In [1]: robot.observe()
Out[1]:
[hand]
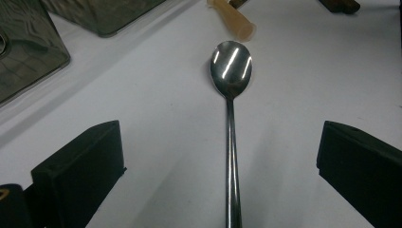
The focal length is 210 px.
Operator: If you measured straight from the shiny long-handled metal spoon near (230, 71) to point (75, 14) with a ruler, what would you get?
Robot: 0.16 m
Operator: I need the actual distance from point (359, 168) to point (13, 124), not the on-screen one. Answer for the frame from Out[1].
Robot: 0.20 m
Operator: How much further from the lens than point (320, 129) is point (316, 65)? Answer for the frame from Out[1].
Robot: 0.04 m
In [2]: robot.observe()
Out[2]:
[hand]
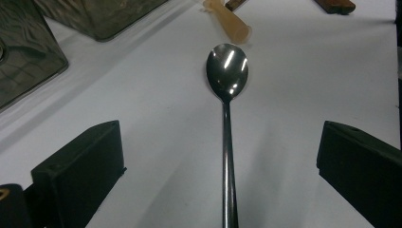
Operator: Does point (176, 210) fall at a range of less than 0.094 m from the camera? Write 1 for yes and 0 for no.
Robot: 0
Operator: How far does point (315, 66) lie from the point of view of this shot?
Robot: 0.20 m
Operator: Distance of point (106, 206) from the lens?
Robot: 0.12 m
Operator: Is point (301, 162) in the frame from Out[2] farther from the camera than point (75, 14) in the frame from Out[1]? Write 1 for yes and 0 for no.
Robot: 0
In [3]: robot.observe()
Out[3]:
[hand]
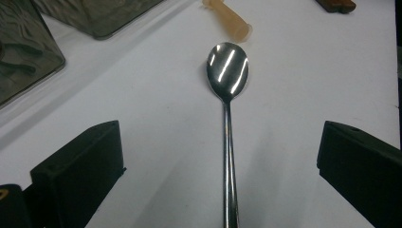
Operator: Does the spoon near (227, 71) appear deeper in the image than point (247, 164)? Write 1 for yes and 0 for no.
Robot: 1
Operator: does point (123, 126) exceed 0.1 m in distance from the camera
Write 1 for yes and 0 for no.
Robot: 1
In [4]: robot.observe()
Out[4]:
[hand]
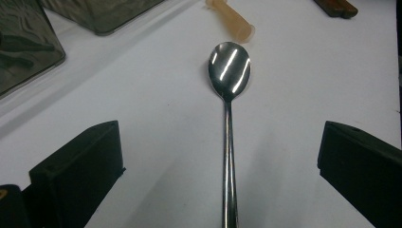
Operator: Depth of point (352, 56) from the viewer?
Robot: 0.22 m
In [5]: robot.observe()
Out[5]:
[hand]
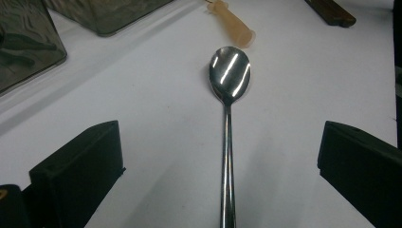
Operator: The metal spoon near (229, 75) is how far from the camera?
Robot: 0.17 m
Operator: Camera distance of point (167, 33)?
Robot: 0.22 m
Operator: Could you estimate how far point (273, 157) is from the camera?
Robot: 0.14 m
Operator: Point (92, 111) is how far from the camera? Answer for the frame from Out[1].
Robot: 0.15 m
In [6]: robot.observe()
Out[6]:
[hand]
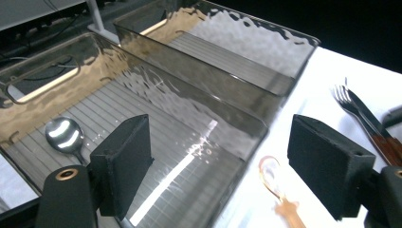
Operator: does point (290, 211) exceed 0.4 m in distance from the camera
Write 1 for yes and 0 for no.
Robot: 0
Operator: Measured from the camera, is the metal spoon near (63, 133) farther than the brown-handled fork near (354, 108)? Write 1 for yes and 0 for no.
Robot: 0
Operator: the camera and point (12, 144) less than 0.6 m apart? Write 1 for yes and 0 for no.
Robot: 1
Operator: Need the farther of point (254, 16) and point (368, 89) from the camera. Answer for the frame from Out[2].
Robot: Point (254, 16)
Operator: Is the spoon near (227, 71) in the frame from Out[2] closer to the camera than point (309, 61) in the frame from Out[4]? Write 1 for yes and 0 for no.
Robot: 1
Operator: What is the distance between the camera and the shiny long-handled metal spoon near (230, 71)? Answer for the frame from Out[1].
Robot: 0.17 m
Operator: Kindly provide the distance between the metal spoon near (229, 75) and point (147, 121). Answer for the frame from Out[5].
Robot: 0.08 m
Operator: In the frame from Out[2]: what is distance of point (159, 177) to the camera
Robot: 0.13 m
